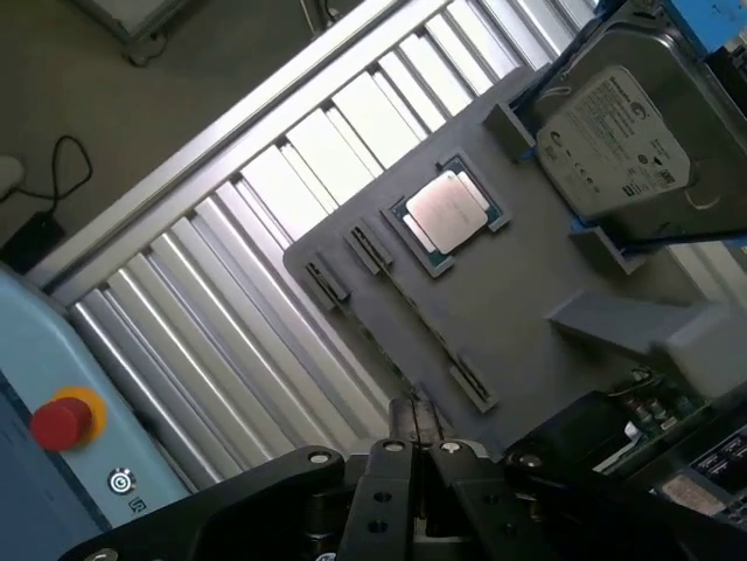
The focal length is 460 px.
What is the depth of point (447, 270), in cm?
30.5
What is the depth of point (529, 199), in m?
0.302
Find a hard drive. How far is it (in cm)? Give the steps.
Position in the image: (639, 129)
Edges: (576, 54), (718, 236)
Span in pixels = sqrt((718 - 576)**2 + (236 - 54)**2) = 231 px
Real span ~ 10.0 cm
Depth = focal length * real span / span in pixels = 460 * 10.0 / 231 = 19.9 cm
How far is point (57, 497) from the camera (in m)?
0.289
